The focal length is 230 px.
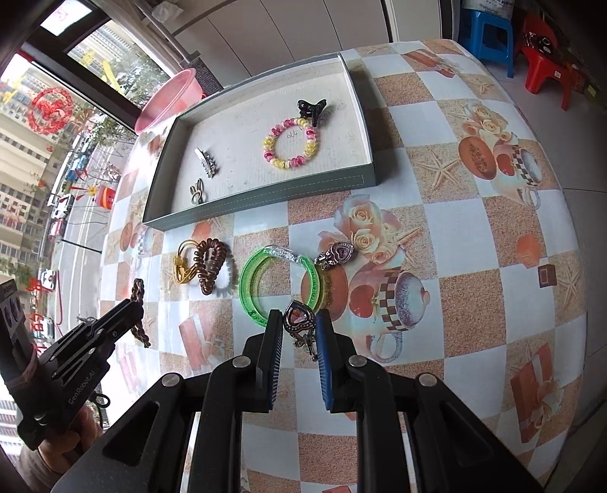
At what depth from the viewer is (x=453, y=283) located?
159mm

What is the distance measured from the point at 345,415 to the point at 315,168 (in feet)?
0.768

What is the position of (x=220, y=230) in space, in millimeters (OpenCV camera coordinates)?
(-87, -33, 254)

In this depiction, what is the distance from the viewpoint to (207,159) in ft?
0.932

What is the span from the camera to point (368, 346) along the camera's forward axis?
0.173m

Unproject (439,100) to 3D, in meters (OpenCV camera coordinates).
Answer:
(0.168, -0.187, 0.189)

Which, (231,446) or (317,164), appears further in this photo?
(317,164)

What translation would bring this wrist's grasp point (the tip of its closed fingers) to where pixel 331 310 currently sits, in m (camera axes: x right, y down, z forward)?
(0.028, 0.007, 0.062)

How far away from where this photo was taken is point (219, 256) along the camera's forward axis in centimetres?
23.1

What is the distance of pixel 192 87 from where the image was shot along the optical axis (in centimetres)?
70.6

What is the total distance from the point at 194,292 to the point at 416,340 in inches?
9.16

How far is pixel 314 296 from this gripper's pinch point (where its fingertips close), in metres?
0.061

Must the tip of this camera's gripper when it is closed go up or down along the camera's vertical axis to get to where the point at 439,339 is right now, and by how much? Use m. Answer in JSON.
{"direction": "down", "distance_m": 0.028}

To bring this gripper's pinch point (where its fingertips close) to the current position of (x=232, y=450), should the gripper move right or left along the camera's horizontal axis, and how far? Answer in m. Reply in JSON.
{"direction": "left", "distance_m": 0.017}

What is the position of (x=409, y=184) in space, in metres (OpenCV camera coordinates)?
(0.103, -0.068, 0.190)

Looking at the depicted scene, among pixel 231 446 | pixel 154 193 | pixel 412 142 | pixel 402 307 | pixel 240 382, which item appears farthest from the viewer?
pixel 154 193

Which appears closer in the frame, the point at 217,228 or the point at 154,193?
the point at 217,228

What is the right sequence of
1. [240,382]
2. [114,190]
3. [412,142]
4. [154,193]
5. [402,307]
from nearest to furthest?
1. [240,382]
2. [402,307]
3. [412,142]
4. [154,193]
5. [114,190]

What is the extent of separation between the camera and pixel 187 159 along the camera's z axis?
0.313 m

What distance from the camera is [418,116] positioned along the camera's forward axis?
0.198m

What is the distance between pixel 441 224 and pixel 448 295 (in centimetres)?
6.1

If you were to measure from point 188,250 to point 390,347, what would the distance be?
245 mm

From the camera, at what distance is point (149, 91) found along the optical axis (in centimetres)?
87.9

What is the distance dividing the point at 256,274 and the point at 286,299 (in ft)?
0.131

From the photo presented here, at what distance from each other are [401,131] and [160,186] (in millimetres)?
329

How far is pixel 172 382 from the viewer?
6.3 centimetres

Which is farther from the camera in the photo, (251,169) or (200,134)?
(200,134)
